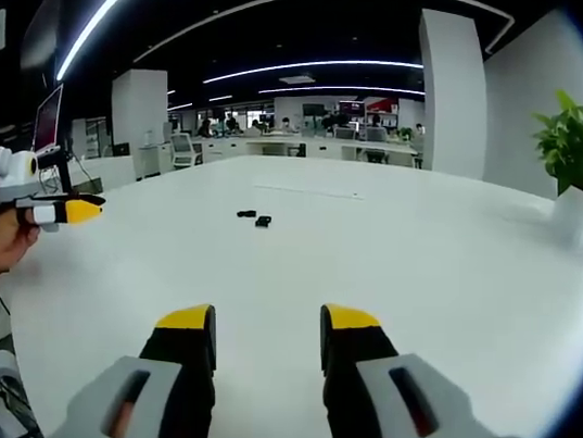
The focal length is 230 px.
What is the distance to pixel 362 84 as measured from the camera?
4.636 m

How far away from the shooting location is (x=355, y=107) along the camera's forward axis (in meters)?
4.026

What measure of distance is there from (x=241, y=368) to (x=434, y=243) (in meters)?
0.300

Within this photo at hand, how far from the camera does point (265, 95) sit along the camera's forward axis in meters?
4.950

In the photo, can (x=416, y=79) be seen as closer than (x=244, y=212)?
No

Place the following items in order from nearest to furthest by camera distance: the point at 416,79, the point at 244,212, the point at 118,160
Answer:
the point at 244,212 → the point at 118,160 → the point at 416,79

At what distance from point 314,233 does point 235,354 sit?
21.6 centimetres

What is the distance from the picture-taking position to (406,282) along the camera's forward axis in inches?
8.61

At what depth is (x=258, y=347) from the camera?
150mm

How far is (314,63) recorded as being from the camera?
153.16 inches

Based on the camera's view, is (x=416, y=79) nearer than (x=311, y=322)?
No

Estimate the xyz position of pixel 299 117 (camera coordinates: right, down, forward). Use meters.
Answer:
(0.211, -2.347, 4.997)

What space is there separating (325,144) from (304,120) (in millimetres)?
2969

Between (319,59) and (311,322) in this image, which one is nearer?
(311,322)

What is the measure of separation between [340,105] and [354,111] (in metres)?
0.310

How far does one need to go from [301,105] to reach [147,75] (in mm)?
3595

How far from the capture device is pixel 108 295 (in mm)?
174

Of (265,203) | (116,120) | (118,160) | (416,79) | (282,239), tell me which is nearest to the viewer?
(282,239)

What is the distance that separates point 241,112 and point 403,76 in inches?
159.11

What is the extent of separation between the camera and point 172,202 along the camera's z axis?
45.5 cm

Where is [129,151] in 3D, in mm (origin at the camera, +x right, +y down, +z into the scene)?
(-3190, -1330, 3593)

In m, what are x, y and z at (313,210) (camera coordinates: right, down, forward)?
(0.039, -0.015, 0.412)

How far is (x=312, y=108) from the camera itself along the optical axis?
15.544ft
